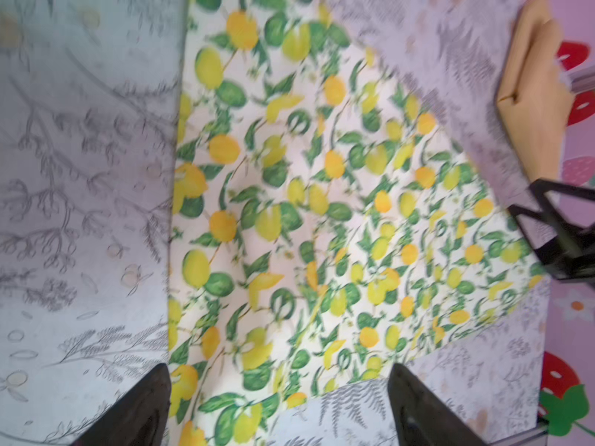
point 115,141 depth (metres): 0.145
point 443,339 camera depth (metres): 0.323
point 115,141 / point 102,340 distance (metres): 0.113
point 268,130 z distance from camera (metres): 0.196
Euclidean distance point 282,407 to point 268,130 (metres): 0.214
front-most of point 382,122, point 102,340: point 102,340
